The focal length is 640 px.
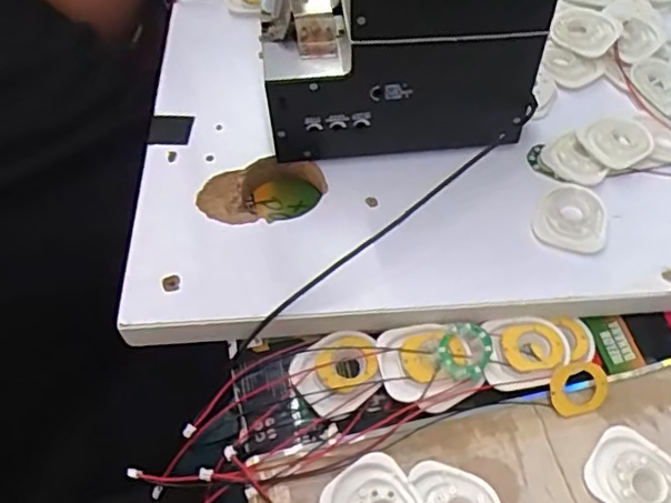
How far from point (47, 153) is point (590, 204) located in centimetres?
41.5

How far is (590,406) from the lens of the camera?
394 mm

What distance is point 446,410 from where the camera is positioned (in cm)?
39.1

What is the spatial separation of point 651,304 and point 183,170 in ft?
1.127

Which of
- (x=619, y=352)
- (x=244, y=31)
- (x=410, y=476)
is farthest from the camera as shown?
(x=244, y=31)

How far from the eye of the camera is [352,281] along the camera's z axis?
413 mm

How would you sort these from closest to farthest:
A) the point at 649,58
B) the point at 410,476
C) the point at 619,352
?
the point at 410,476, the point at 619,352, the point at 649,58

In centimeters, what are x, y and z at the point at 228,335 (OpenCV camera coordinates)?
(-6.7, 5.3, 41.5)

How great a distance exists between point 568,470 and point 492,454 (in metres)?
0.045

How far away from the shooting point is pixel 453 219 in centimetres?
43.9

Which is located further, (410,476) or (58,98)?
(58,98)

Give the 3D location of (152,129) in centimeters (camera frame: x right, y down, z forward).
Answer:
(-14.4, -9.7, 52.4)

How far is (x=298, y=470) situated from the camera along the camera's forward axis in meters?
0.374

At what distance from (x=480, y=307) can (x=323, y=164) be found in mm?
157

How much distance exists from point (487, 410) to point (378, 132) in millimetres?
202

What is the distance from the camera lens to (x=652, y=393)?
15.56 inches

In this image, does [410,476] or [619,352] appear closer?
[410,476]

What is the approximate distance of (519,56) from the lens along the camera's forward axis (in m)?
0.407

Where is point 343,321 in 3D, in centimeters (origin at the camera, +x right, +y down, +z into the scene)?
(0.6, 4.5, 41.0)

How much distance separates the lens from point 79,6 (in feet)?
2.308

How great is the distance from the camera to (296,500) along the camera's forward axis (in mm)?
365

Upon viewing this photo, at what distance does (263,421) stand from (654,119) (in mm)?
377
